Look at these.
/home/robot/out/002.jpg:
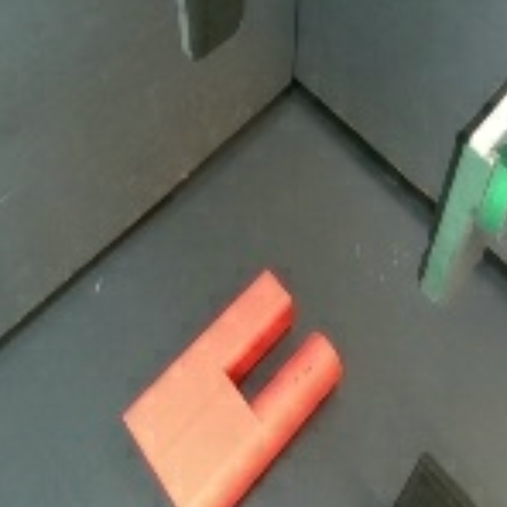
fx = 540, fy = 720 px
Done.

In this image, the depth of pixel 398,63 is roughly 35.9 cm.
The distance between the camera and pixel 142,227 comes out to 35.9 cm.
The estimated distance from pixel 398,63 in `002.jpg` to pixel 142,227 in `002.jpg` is 19.2 cm.
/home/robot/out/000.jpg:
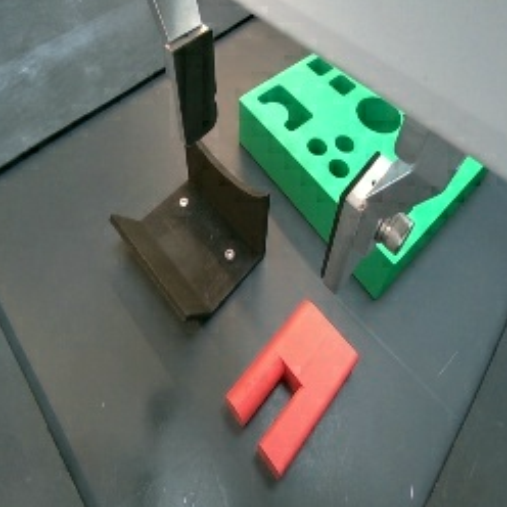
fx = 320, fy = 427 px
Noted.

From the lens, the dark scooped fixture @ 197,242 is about 34.0 cm away.
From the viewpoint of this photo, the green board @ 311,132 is 36.1 cm away.
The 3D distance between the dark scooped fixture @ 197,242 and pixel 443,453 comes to 26.4 cm.
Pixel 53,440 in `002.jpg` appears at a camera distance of 29.8 cm.
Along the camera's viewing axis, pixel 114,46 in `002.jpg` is 33.9 cm out.
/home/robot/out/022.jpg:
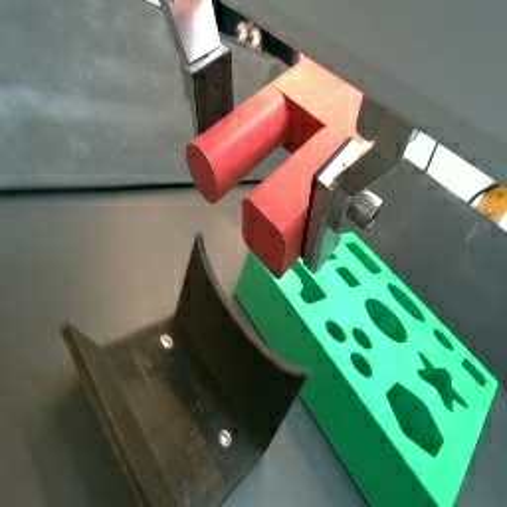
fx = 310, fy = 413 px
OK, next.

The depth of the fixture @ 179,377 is 24.3 cm.
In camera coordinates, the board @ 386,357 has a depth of 30.0 cm.
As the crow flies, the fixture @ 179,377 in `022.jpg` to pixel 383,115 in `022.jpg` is 20.4 cm.
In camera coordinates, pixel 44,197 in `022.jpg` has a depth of 32.1 cm.
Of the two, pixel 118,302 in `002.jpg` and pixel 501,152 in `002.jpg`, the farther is pixel 118,302 in `002.jpg`.
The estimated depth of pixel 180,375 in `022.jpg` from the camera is 24.5 cm.
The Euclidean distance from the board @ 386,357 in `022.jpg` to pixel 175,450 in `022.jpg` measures 20.9 cm.
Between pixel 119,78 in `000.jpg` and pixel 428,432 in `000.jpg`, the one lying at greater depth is pixel 119,78 in `000.jpg`.
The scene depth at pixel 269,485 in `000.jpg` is 25.0 cm.
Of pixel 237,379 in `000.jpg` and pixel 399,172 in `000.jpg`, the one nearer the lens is pixel 399,172 in `000.jpg`.
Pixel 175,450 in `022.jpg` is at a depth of 20.6 cm.
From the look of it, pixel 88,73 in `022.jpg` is 36.8 cm from the camera.
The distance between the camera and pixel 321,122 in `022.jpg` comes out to 14.3 cm.
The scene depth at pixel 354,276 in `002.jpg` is 33.6 cm.
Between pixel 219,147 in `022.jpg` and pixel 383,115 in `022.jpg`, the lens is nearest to pixel 383,115 in `022.jpg`.
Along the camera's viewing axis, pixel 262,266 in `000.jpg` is 33.8 cm out.
